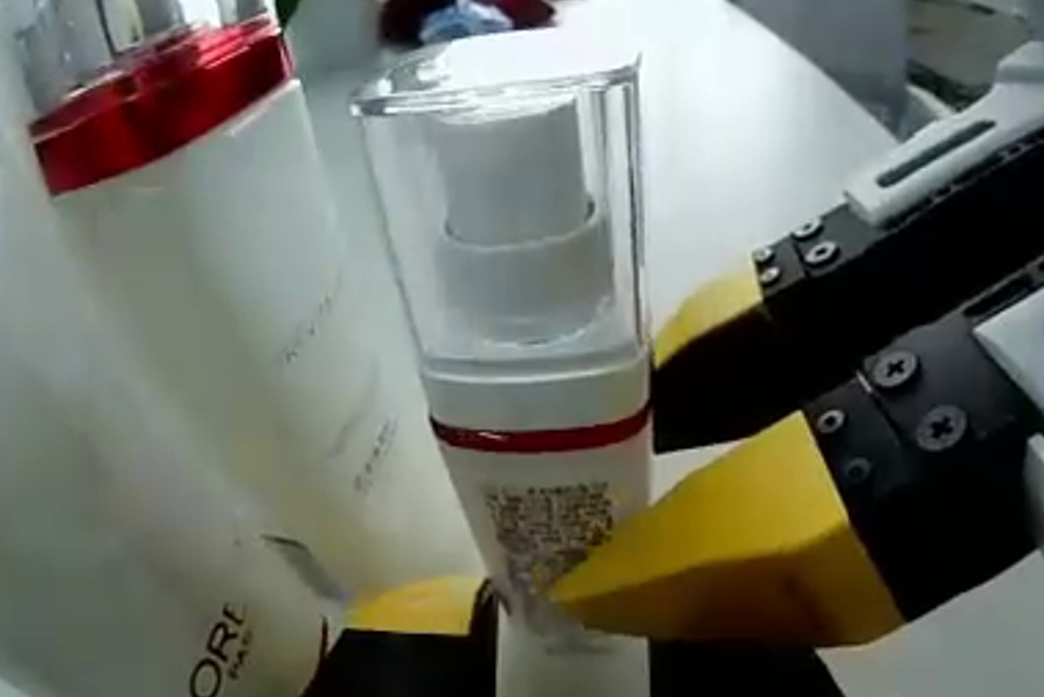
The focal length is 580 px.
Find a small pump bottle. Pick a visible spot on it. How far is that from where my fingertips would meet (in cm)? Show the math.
Where the fingertips would meet: pixel (542, 553), depth ≈ 12.4 cm
Small pump bottle: pixel (530, 354), depth ≈ 6.5 cm
Forward = object depth − fingertip depth = 6.5 − 12.4 = -5.9 cm
Right of the fingertips ≈ 0.0 cm
Down from the fingertips ≈ -4.8 cm
Straight-line distance = √(forward² + right² + down²) = √((-5.9)² + 0.0² + (-4.8)²) = 7.6 cm
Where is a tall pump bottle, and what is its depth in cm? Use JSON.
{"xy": [207, 243], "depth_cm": 6.2}
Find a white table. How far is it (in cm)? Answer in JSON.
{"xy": [772, 119], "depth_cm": 38.2}
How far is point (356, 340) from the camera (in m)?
0.10
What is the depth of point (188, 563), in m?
0.06
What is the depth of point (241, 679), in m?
0.06
